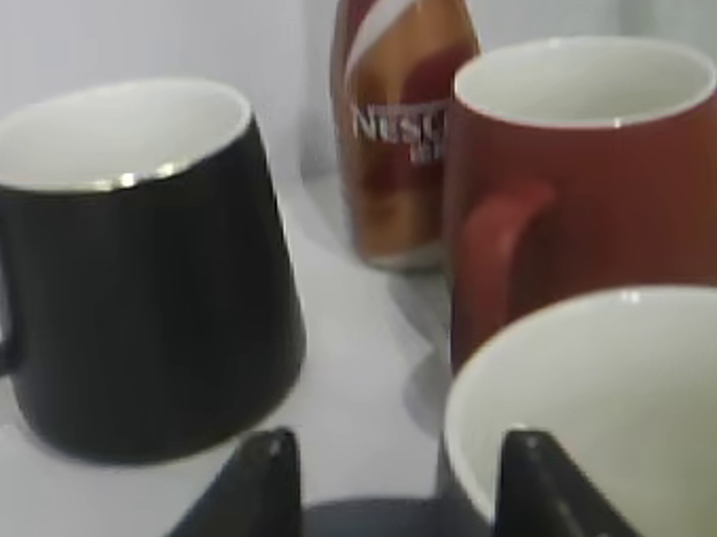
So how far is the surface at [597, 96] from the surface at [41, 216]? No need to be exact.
About 18 cm, straight-line.

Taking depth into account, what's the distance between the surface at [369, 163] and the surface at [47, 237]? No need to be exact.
Roughly 13 cm in a straight line.

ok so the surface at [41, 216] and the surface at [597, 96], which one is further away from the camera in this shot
The surface at [597, 96] sits farther back.

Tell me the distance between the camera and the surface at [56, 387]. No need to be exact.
Close to 29 cm.

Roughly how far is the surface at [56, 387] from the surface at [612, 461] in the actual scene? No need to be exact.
It comes to 16 cm.

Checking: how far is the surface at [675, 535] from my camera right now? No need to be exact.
Somewhere near 21 cm.

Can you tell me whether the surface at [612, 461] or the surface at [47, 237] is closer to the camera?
It looks like the surface at [612, 461] is nearer.

